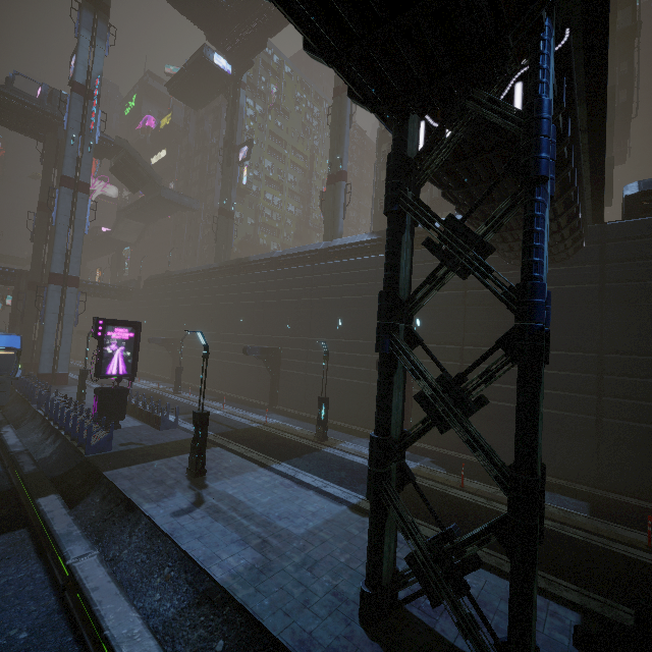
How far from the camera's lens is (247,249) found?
6078 cm

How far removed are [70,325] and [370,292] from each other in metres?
28.0

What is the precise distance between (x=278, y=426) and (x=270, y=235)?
4871 centimetres

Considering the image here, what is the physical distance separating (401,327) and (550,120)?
170 inches

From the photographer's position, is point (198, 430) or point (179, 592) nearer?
point (179, 592)

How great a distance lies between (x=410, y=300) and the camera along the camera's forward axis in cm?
658

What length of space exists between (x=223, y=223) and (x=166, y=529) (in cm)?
3920

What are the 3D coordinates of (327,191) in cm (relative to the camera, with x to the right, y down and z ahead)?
(15, -1331, 3216)

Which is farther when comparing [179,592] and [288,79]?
[288,79]

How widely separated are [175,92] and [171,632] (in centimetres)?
6133

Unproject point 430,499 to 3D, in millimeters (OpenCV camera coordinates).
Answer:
(3899, 6485, 12172)

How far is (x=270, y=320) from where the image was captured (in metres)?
29.6

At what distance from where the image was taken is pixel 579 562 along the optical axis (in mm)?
8969

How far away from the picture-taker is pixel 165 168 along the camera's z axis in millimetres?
72188

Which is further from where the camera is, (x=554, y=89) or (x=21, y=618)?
(x=21, y=618)

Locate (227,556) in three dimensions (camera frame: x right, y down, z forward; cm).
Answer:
(-247, 581, 820)

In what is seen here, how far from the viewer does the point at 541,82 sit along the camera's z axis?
536 cm

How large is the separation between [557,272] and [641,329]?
403cm

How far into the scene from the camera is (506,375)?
1691 centimetres

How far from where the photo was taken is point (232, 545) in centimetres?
866

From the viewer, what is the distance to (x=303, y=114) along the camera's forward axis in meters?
69.0

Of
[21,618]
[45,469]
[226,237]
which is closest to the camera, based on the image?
[21,618]

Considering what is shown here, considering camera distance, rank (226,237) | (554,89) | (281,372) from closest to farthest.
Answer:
(554,89)
(281,372)
(226,237)
